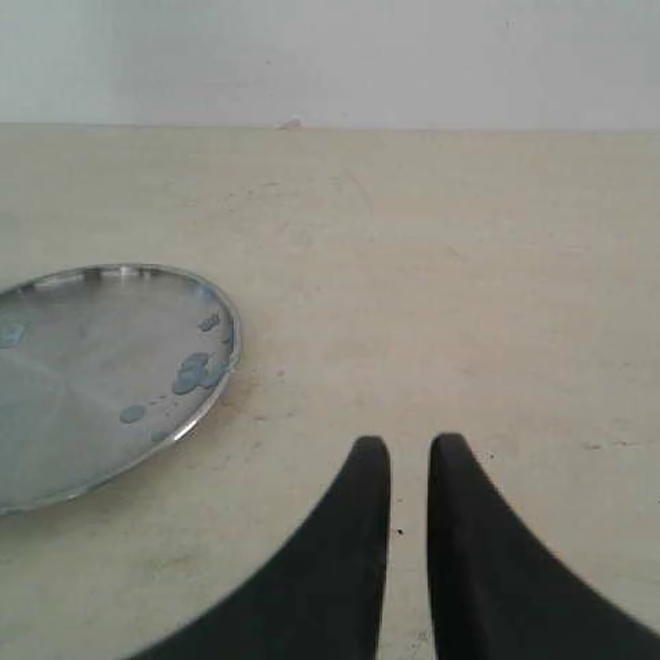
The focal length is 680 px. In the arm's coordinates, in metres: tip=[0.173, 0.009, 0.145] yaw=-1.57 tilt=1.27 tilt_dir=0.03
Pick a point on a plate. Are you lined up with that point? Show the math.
Plate: at (94, 378)
Where the gripper would land if it went straight down: below the picture
Error right in the picture ≈ -0.193 m
Error up in the picture ≈ 0.209 m
Picture right, in the arm's axes = (cos(yaw), sin(yaw)) = (cos(-1.57), sin(-1.57)) = (0.001, -1.000)
Picture up, in the arm's axes = (-sin(yaw), cos(yaw)) = (1.000, 0.001)
Move = error right × picture right + error up × picture up = -0.193 × (0.001, -1.000) + 0.209 × (1.000, 0.001) = (0.209, 0.193) m
New position = tip + move = (0.173, 0.009) + (0.209, 0.193) = (0.382, 0.202) m
Distance to move = √(0.209² + 0.193²) = 0.284 m
Lined up (within 0.02 m)? 0.284 ≥ 0.02, so no
